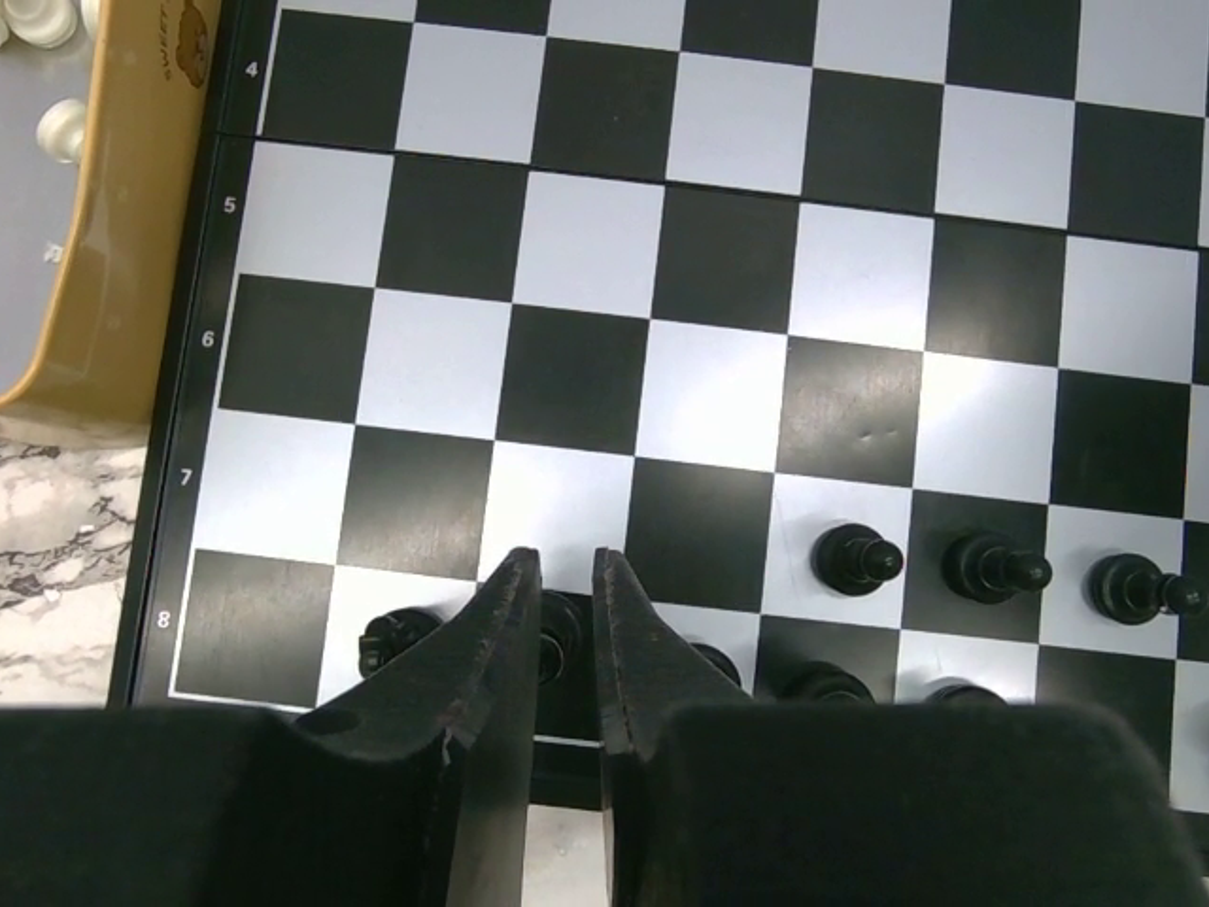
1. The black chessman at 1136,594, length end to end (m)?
Maybe 0.023 meters.
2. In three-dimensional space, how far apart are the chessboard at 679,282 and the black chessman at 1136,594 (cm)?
Best guess: 12.0 centimeters.
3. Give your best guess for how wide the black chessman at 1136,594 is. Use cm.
1.3 centimeters, roughly.
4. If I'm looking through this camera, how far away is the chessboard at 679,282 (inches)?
That's 7.4 inches.
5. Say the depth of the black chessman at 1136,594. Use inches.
It's 6.9 inches away.
